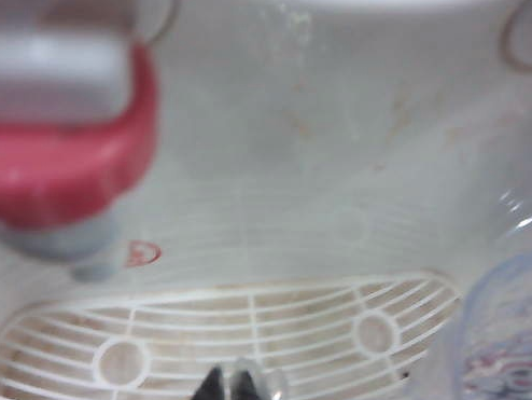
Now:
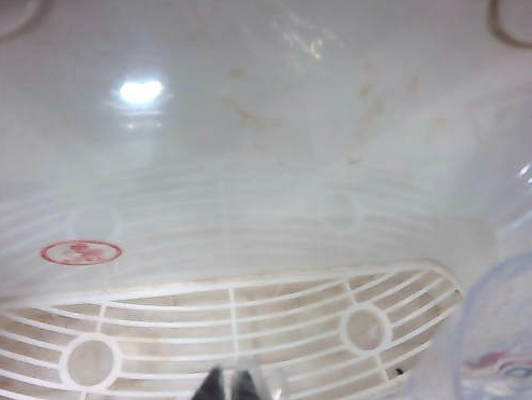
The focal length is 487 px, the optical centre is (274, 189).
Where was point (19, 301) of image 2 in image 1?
[54, 305]
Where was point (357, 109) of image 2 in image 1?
[388, 121]
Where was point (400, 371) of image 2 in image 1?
[406, 373]
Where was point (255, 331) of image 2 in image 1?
[274, 335]
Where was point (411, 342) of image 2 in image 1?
[418, 346]
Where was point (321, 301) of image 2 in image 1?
[334, 307]
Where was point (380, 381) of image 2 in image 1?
[389, 382]
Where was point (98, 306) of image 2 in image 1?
[128, 311]
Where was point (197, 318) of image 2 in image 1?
[220, 322]
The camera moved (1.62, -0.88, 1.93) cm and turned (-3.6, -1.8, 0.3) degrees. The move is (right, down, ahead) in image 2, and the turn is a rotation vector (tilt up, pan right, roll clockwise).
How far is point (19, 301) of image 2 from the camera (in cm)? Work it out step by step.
In image 1: (54, 305)
Lens distortion: small
Without the rotation = (54, 305) rotated by (3.6, 1.8, -0.3) degrees = (75, 273)
Shift in x = 75 - 19 = 56 px
Pixels from centre = 75 - 274 = -199 px
Depth = (focal length * move right - pixels from centre * move ahead) / shift = (487 * 1.62 - (-199) * 1.93) / 56 = (788.94 - (-384.07)) / 56 = 1173.01 / 56 = 20.9 cm
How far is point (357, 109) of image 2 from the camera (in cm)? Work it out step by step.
In image 1: (388, 121)
Lens distortion: small
Without the rotation = (388, 121) rotated by (3.6, 1.8, -0.3) degrees = (405, 88)
Shift in x = 405 - 357 = 48 px
Pixels from centre = 405 - 274 = 131 px
Depth = (focal length * move right - pixels from centre * move ahead) / shift = (487 * 1.62 - 131 * 1.93) / 48 = (788.94 - 252.83) / 48 = 536.11 / 48 = 11.2 cm
